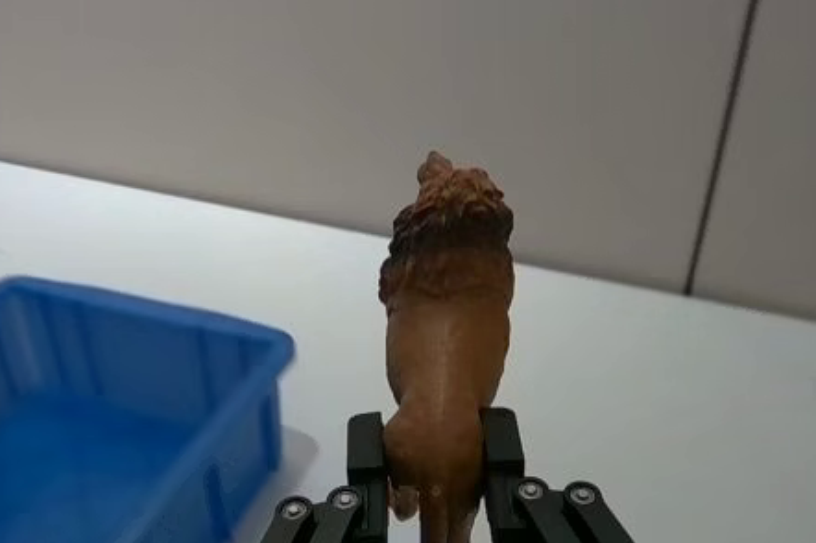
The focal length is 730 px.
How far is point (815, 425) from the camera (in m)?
0.406
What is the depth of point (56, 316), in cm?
38.9
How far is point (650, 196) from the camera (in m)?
0.508
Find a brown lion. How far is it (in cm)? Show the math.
Position in the image: (449, 305)
Edges: (386, 368), (503, 368)
Apparent size = 503 − 386 = 117 px
Physical size ≈ 2.6 cm
Distance = focal length × physical size ÷ apparent size = 730 × 2.6 ÷ 117 = 16.2 cm
